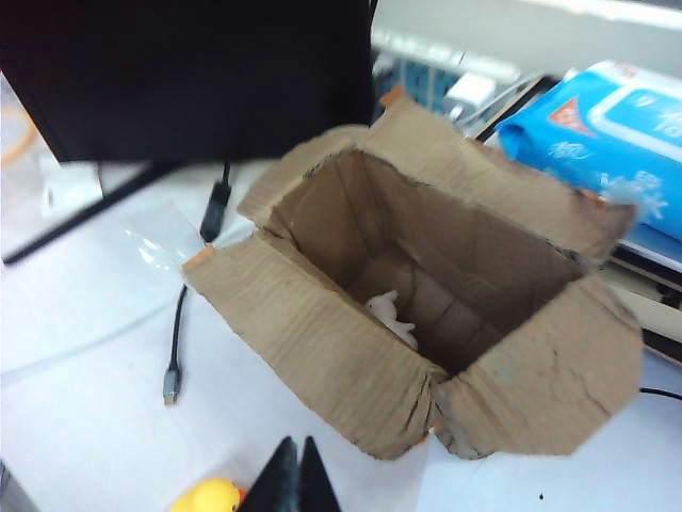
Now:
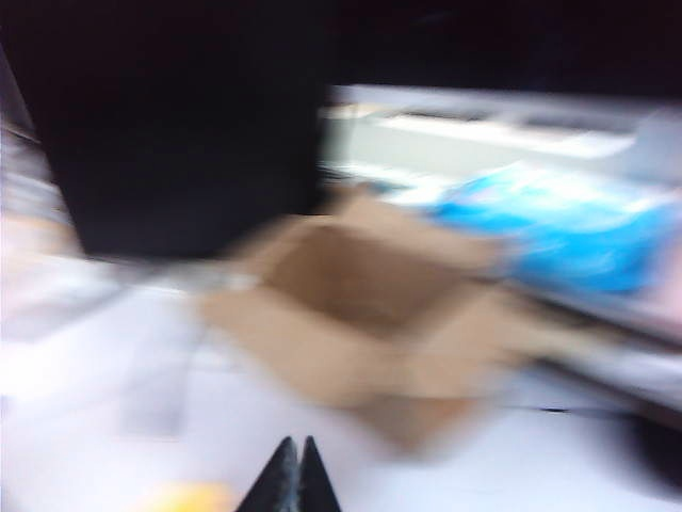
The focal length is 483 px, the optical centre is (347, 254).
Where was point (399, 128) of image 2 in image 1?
out of view
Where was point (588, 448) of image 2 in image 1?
out of view
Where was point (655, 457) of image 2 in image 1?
out of view
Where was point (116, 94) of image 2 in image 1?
out of view
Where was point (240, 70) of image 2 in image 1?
out of view
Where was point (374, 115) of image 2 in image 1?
out of view
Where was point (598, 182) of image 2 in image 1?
out of view
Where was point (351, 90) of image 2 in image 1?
out of view
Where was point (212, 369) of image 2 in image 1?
hidden
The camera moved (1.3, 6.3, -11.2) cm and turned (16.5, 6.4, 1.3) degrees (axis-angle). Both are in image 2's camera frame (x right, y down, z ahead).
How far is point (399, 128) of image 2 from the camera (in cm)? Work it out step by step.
In image 1: out of view, so can't triangulate
Depth: about 72.0 cm
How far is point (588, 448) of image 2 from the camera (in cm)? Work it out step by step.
In image 1: out of view, so can't triangulate
Depth: about 43.4 cm
